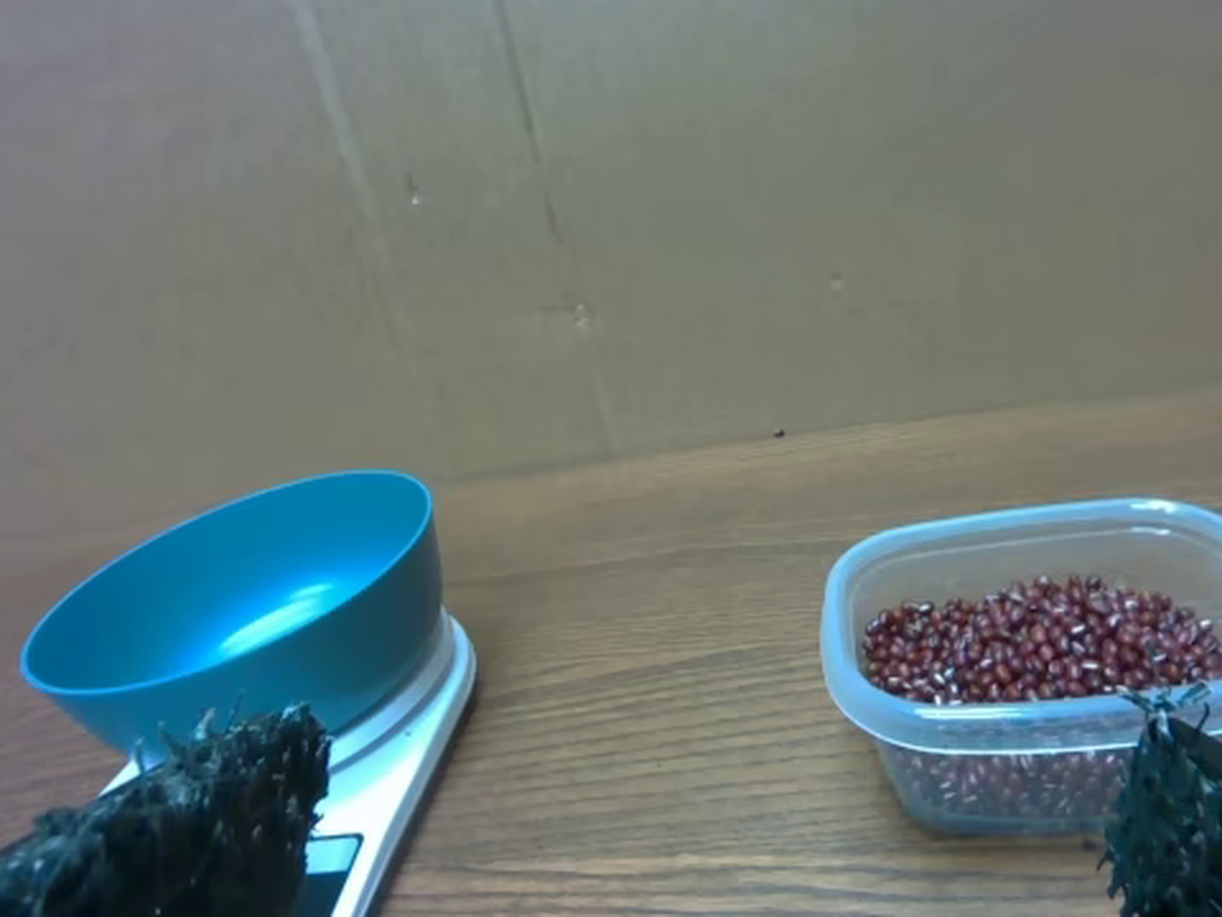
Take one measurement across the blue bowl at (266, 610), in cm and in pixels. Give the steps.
Actual span ≈ 16.5 cm
Opposite edges: (29, 640), (438, 588)
Span in the image = √((438 - 29)² + (640 - 588)²) = 412 px
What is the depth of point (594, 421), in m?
0.65
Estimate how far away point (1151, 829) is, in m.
0.09
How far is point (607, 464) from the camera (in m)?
0.65
